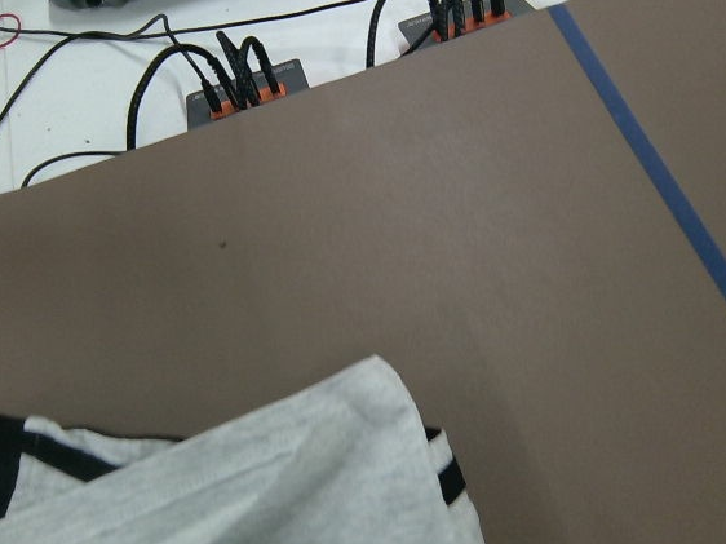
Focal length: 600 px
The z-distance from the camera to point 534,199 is 0.294 metres.
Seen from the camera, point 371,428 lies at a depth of 0.241 metres.
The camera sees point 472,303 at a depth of 0.277 metres.
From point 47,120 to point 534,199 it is 0.414 metres.
